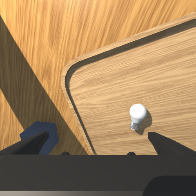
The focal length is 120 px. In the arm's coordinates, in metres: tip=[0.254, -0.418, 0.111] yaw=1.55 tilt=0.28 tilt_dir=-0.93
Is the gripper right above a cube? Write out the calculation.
Cube: pixel (39, 128)
Spot straight below the gripper: (111, 97)
Gap right in the image: about -0.137 m
Gap up in the image: about -0.073 m
Image right, in the arm's axes = (cos(yaw), sin(yaw)) = (cos(1.55), sin(1.55)) = (0.021, 1.000)
Image up, in the arm's axes = (-sin(yaw), cos(yaw)) = (-1.000, 0.021)
Move = gap right * image right + gap up * image up = -0.137 * (0.021, 1.000) + (-0.073) * (-1.000, 0.021) = (0.070, -0.139) m
Target = tip + move = (0.254, -0.418) + (0.070, -0.139) = (0.324, -0.557) m
Distance to move = sqrt(0.070^2 + (-0.139)^2) = 0.156 m
Lined up (within 0.02 m)? 0.156 >= 0.02, so no
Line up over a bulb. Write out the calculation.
Bulb: pixel (137, 115)
Spot straight below the gripper: (111, 97)
Gap right in the image: about 0.042 m
Gap up in the image: about -0.014 m
Image right, in the arm's axes = (cos(yaw), sin(yaw)) = (cos(1.55), sin(1.55)) = (0.021, 1.000)
Image up, in the arm's axes = (-sin(yaw), cos(yaw)) = (-1.000, 0.021)
Move = gap right * image right + gap up * image up = 0.042 * (0.021, 1.000) + (-0.014) * (-1.000, 0.021) = (0.015, 0.042) m
Target = tip + move = (0.254, -0.418) + (0.015, 0.042) = (0.269, -0.376) m
Distance to move = sqrt(0.015^2 + 0.042^2) = 0.045 m
Lined up before moving (within 0.02 m)? 0.045 >= 0.02, so no
